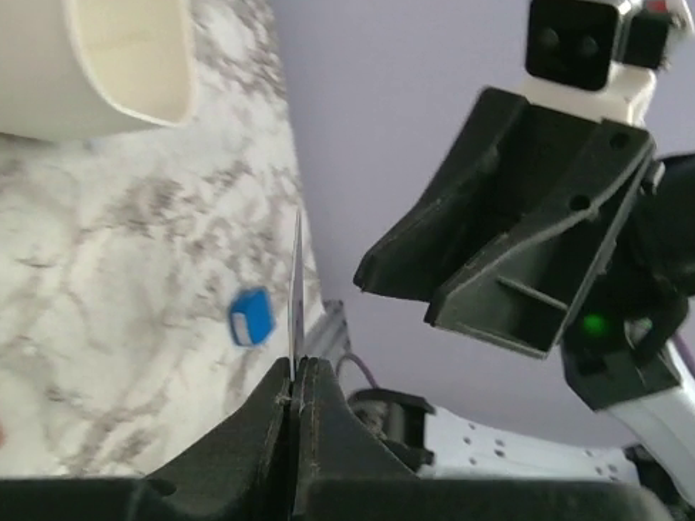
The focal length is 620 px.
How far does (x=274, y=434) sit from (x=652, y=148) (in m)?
0.214

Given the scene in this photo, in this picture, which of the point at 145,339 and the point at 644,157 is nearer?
the point at 644,157

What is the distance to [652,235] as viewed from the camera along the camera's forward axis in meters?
0.317

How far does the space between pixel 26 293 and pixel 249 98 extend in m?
0.373

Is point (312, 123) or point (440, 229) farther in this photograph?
point (312, 123)

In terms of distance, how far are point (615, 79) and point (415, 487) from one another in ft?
0.942

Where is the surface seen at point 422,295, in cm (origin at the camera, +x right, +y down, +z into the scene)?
(3.0, 1.4, 25.3)

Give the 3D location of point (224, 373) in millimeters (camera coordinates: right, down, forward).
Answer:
(-103, 95, 509)

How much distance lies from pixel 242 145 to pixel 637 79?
396 millimetres

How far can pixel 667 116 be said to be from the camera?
2.237 feet

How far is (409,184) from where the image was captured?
2.536 feet

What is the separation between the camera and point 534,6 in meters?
0.278

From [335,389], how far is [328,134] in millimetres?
685

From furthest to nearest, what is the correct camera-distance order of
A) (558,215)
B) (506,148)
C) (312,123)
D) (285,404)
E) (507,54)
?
1. (312,123)
2. (507,54)
3. (506,148)
4. (558,215)
5. (285,404)

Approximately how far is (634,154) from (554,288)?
5.9 cm

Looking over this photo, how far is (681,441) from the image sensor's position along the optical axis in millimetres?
443

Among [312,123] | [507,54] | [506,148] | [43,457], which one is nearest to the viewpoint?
[506,148]

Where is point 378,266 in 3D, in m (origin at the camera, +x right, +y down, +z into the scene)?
(0.011, 0.002, 0.220)

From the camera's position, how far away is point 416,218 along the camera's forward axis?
235 millimetres

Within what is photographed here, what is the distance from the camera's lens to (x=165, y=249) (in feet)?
1.453

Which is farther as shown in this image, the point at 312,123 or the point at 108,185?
the point at 312,123

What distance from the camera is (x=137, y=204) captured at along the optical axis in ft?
1.358

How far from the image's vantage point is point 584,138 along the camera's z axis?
0.878 ft
